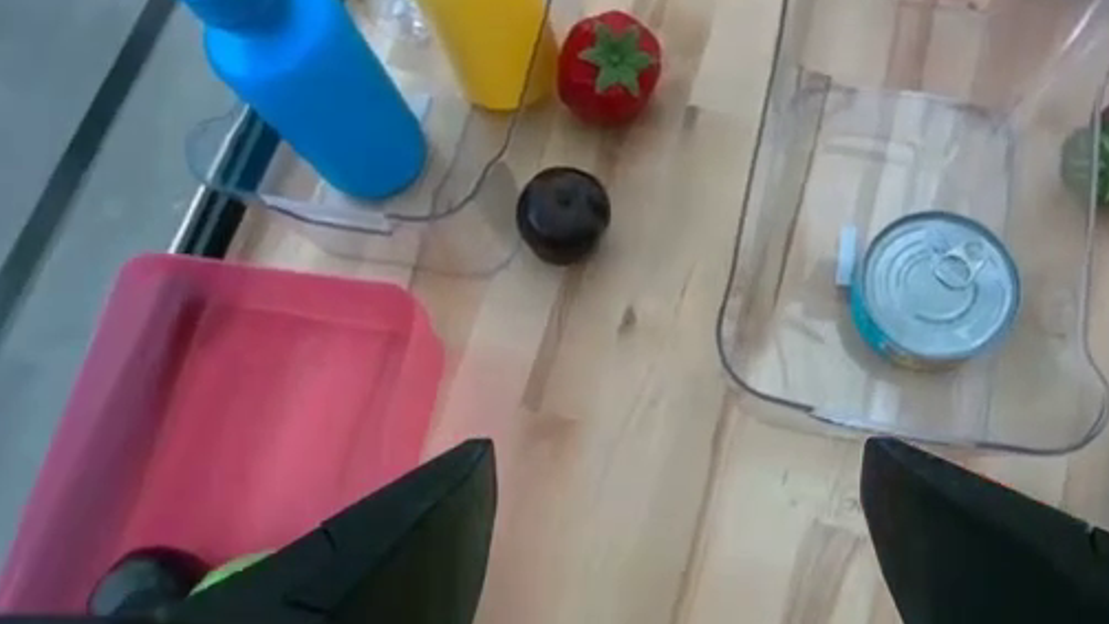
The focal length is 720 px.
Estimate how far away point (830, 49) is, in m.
0.479
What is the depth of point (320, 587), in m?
0.062
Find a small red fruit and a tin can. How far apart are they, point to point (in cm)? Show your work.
Small red fruit: pixel (609, 54), depth ≈ 42.6 cm
Tin can: pixel (933, 292), depth ≈ 39.0 cm
Difference in the image plane ≈ 22.9 cm
Depth difference = 42.6 - 39.0 = 3.6 cm
Straight-line distance = √(difference in the image plane² + depth difference²) = √(22.9² + 3.6²) = 23.2 cm
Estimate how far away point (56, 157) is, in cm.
157.9
